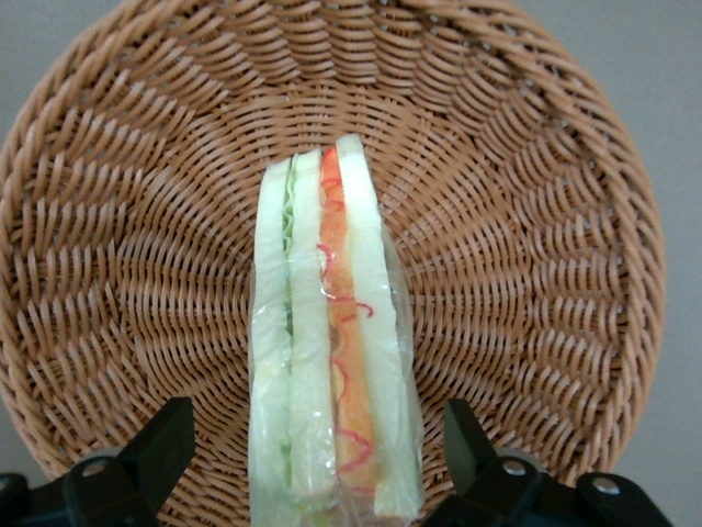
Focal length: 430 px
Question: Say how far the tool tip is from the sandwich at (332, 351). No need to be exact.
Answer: 4 cm

